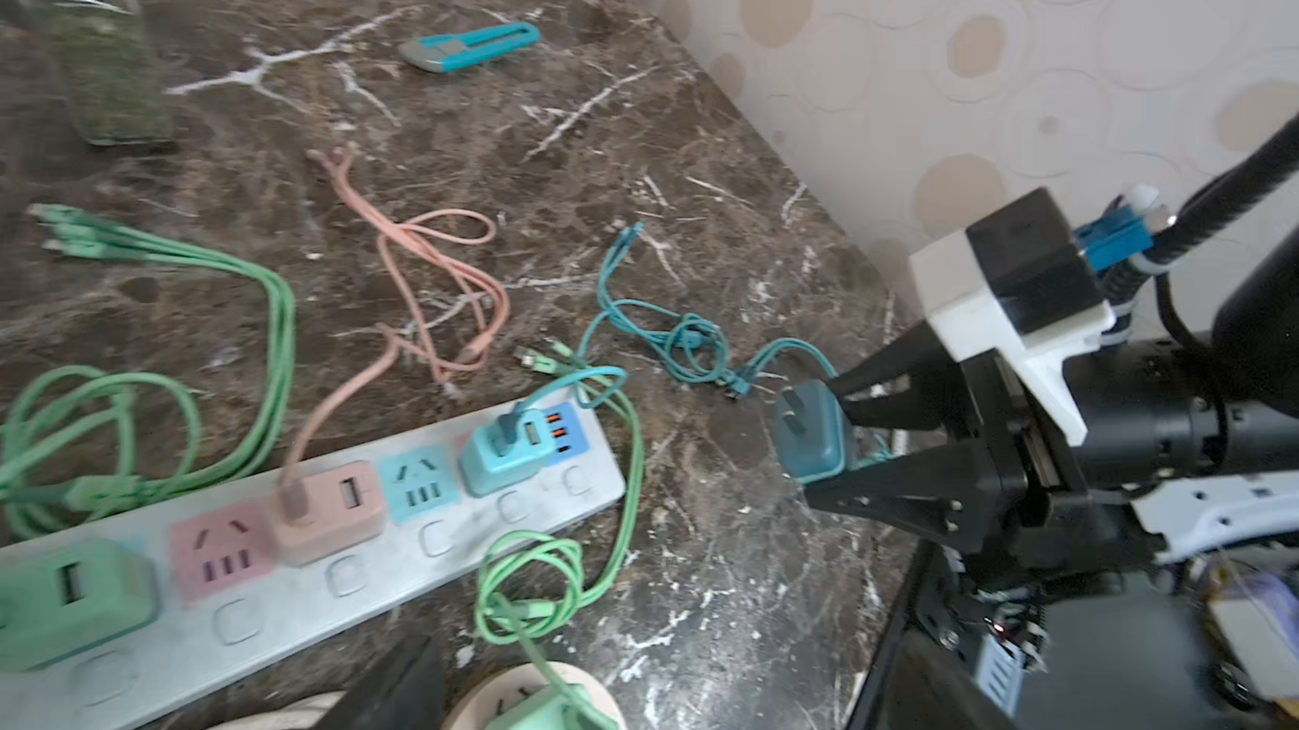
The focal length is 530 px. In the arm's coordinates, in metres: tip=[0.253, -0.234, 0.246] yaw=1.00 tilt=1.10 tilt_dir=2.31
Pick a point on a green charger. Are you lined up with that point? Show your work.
Green charger: at (99, 602)
Where the gripper would land if lowered straight down: (461, 709)
Offset right in the picture ≈ -0.132 m
Offset up in the picture ≈ 0.027 m
Picture right, in the arm's axes = (cos(yaw), sin(yaw)) = (cos(1.00), sin(1.00)) = (0.540, 0.841)
Picture up, in the arm's axes = (-sin(yaw), cos(yaw)) = (-0.841, 0.540)
Move = offset right × picture right + offset up × picture up = -0.132 × (0.540, 0.841) + 0.027 × (-0.841, 0.540) = (-0.094, -0.096) m
New position = tip + move = (0.253, -0.234) + (-0.094, -0.096) = (0.159, -0.330) m
Length of the move = √((-0.094)² + (-0.096)²) = 0.134 m
Lined up (within 0.02 m)? 0.134 ≥ 0.02, so no
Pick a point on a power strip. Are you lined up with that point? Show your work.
Power strip: at (245, 609)
Where the gripper would land if lowered straight down: (461, 709)
Offset right in the picture ≈ -0.097 m
Offset up in the picture ≈ 0.035 m
Picture right, in the arm's axes = (cos(yaw), sin(yaw)) = (cos(1.00), sin(1.00)) = (0.540, 0.841)
Picture up, in the arm's axes = (-sin(yaw), cos(yaw)) = (-0.841, 0.540)
Move = offset right × picture right + offset up × picture up = -0.097 × (0.540, 0.841) + 0.035 × (-0.841, 0.540) = (-0.082, -0.063) m
New position = tip + move = (0.253, -0.234) + (-0.082, -0.063) = (0.171, -0.297) m
Length of the move = √((-0.082)² + (-0.063)²) = 0.103 m
Lined up (within 0.02 m)? 0.103 ≥ 0.02, so no
